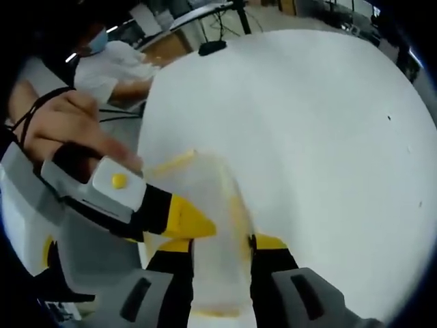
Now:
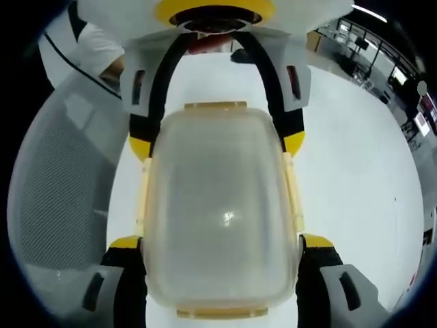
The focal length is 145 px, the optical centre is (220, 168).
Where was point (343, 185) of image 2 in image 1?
[305, 111]
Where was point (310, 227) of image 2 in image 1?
[272, 148]
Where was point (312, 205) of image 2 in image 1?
[271, 131]
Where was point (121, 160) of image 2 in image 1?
[139, 148]
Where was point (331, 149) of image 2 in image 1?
[287, 88]
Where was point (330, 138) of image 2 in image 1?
[286, 80]
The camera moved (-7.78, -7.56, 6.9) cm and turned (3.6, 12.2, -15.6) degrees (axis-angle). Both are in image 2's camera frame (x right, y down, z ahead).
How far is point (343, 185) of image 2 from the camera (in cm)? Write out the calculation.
In image 1: (305, 111)
Lens distortion: too large to triangulate
Depth by eye ≈ 16.8 cm
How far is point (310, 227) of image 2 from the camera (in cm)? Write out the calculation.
In image 1: (272, 148)
Lens distortion: too large to triangulate
Depth by eye ≈ 14.7 cm
